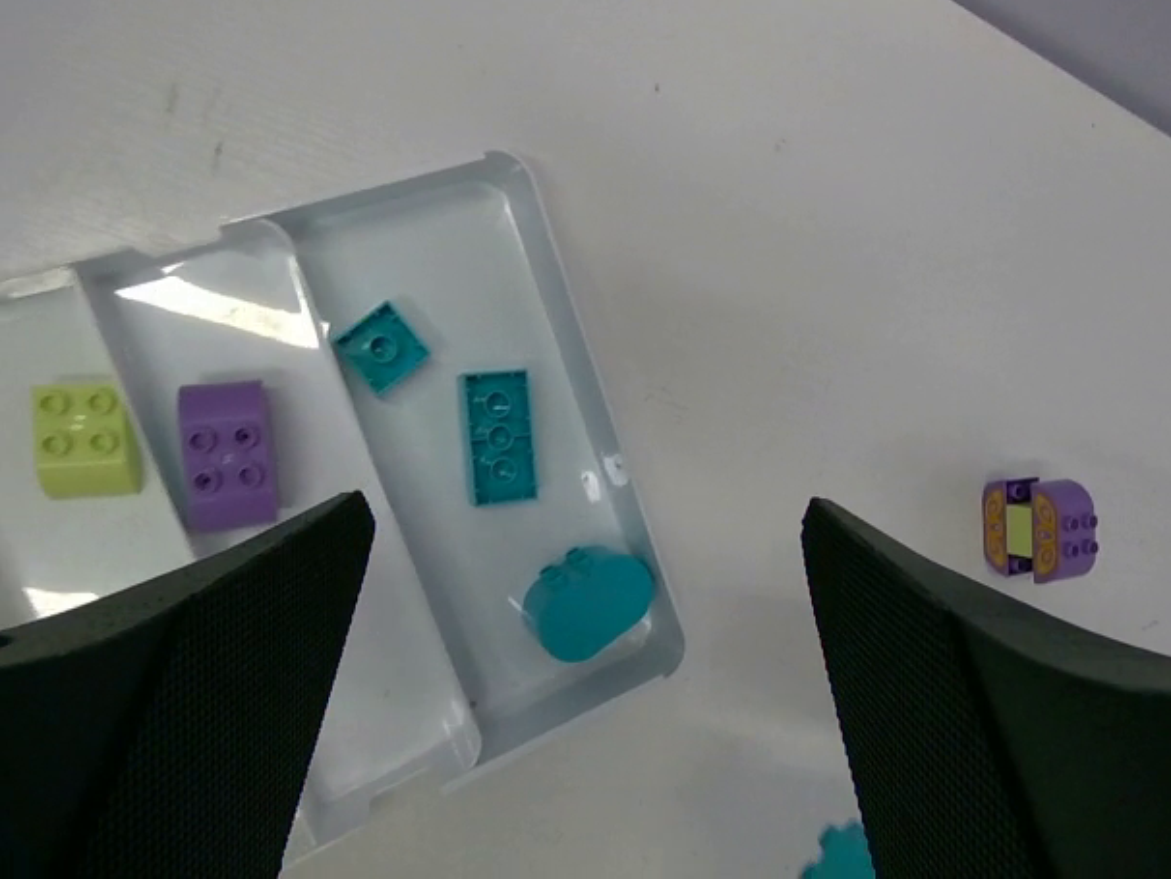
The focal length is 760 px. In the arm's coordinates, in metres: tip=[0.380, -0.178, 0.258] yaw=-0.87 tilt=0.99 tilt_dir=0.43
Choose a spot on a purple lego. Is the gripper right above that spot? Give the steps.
Purple lego: at (223, 416)
Going straight down, the gripper lands at: (421, 478)
Offset right in the picture ≈ -0.085 m
Offset up in the picture ≈ 0.026 m
Picture right, in the arm's axes = (cos(yaw), sin(yaw)) = (cos(-0.87), sin(-0.87)) = (0.645, -0.764)
Picture up, in the arm's axes = (-sin(yaw), cos(yaw)) = (0.764, 0.645)
Move = offset right · picture right + offset up · picture up = -0.085 · (0.645, -0.764) + 0.026 · (0.764, 0.645) = (-0.035, 0.082) m
Target = tip + move = (0.380, -0.178) + (-0.035, 0.082) = (0.345, -0.096) m
Distance to move = √((-0.035)² + 0.082²) = 0.089 m
Lined up (within 0.02 m)? 0.089 ≥ 0.02, so no
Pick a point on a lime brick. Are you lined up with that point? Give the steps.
Lime brick: at (82, 424)
Going straight down, the gripper lands at: (421, 478)
Offset right in the picture ≈ -0.138 m
Offset up in the picture ≈ 0.022 m
Picture right, in the arm's axes = (cos(yaw), sin(yaw)) = (cos(-0.87), sin(-0.87)) = (0.645, -0.764)
Picture up, in the arm's axes = (-sin(yaw), cos(yaw)) = (0.764, 0.645)
Move = offset right · picture right + offset up · picture up = -0.138 · (0.645, -0.764) + 0.022 · (0.764, 0.645) = (-0.072, 0.120) m
Target = tip + move = (0.380, -0.178) + (-0.072, 0.120) = (0.308, -0.058) m
Distance to move = √((-0.072)² + 0.120²) = 0.140 m
Lined up (within 0.02 m)? 0.140 ≥ 0.02, so no
